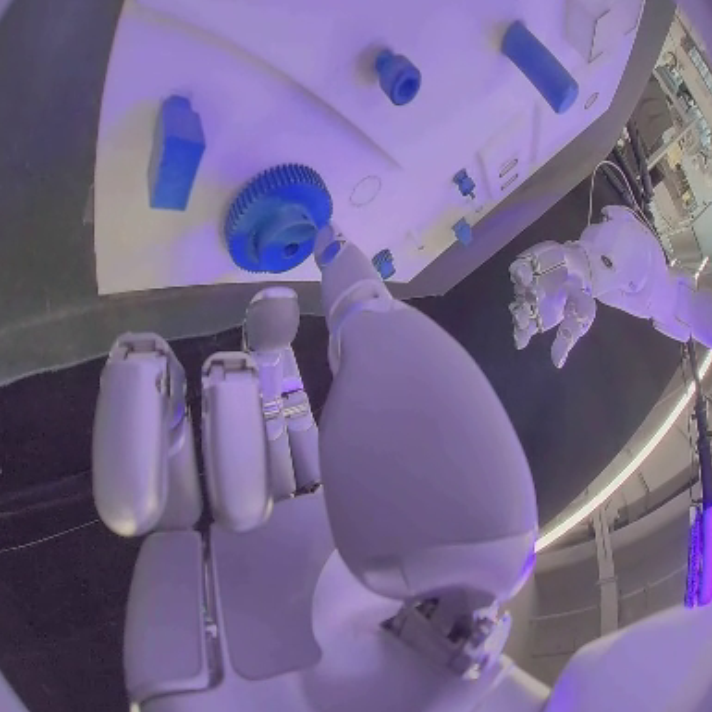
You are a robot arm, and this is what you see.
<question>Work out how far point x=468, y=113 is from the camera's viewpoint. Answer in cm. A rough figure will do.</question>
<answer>12 centimetres.</answer>
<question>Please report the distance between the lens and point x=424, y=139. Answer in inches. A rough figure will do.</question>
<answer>5 inches.</answer>
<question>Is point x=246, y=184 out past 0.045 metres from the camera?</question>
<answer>Yes.</answer>
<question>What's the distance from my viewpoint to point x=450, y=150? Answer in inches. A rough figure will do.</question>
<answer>6 inches.</answer>
